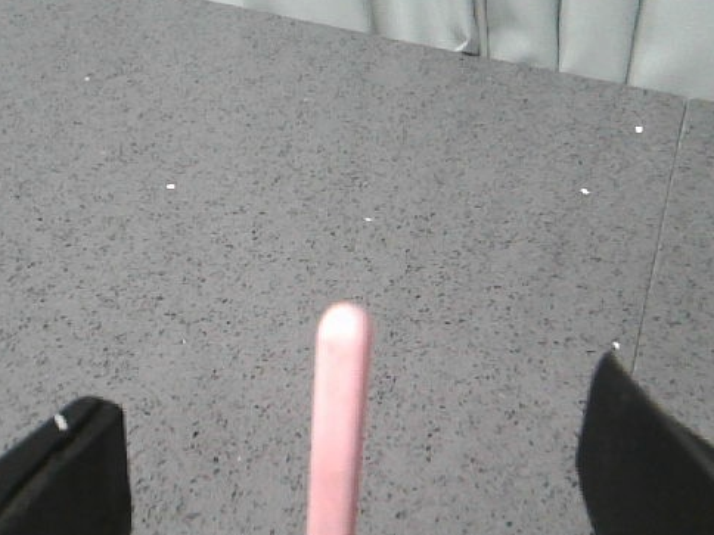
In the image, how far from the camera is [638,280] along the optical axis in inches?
15.50

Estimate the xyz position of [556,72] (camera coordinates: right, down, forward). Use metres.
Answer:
(0.145, -0.142, 0.532)

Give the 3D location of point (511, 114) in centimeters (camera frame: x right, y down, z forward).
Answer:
(10.5, -10.5, 49.8)

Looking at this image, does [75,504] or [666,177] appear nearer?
[75,504]

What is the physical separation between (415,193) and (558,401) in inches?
6.19

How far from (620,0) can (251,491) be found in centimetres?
38.8

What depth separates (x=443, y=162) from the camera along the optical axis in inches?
18.23

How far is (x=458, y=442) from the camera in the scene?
0.327 m

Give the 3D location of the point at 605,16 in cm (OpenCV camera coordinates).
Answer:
(16.7, -16.9, 49.4)

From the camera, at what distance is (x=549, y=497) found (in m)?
0.310

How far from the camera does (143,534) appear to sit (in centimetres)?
29.7

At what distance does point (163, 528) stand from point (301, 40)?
39.3 cm

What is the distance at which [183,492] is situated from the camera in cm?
30.9

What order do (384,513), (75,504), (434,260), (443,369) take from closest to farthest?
(75,504) → (384,513) → (443,369) → (434,260)

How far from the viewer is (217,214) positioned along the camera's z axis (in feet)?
1.408

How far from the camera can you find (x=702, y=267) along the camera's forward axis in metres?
0.401

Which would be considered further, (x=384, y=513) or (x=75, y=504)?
(x=384, y=513)

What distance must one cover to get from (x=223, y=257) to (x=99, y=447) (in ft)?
1.003

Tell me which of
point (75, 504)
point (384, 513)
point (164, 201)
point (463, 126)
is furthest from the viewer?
point (463, 126)

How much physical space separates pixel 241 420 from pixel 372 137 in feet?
0.733

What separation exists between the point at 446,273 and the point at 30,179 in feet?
0.873

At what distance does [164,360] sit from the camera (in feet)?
1.168

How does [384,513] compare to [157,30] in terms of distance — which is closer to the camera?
[384,513]
